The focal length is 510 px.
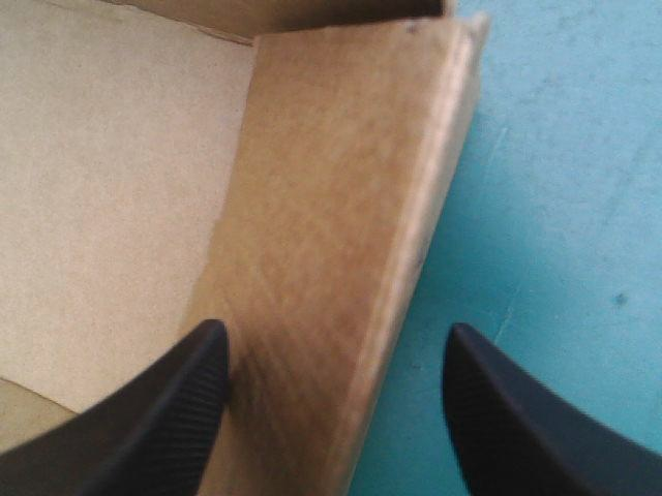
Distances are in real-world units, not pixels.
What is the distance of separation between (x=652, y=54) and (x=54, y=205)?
232 mm

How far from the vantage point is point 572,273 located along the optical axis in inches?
6.79

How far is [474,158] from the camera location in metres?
0.177

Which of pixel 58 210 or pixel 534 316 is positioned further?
pixel 58 210

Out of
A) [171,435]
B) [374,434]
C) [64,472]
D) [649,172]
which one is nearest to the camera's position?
[64,472]

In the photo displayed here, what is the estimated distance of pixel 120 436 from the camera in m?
0.073

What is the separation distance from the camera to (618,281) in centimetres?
16.9

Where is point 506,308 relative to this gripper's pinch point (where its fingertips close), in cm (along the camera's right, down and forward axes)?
(6.0, -0.3, 5.7)

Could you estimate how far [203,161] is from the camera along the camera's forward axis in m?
0.203

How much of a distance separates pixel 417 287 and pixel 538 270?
0.136 feet

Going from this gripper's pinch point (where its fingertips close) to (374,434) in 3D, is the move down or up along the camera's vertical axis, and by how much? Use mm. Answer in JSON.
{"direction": "down", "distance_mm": 48}

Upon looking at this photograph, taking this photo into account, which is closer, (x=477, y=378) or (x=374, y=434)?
(x=477, y=378)

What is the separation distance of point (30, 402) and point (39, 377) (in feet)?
0.044

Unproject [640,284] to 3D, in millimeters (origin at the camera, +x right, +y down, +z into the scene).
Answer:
(101, 20, 168)

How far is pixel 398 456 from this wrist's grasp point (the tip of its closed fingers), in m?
0.094

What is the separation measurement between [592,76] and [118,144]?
0.178 m

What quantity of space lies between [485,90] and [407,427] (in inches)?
4.93

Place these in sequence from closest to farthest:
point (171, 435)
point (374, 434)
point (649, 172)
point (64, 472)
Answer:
point (64, 472), point (171, 435), point (649, 172), point (374, 434)

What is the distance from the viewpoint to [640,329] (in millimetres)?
169

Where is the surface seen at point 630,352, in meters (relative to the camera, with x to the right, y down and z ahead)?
(0.099, 0.043, 0.170)

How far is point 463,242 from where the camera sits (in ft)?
0.593

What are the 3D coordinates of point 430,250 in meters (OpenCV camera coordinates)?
(0.037, 0.010, 0.184)

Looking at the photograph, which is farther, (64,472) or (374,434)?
(374,434)

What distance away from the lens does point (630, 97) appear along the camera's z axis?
163mm

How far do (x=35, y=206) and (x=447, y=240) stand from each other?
6.93 inches

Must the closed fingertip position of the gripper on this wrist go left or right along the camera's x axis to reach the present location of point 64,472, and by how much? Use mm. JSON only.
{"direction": "left", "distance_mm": 34}

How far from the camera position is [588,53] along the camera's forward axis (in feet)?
0.542
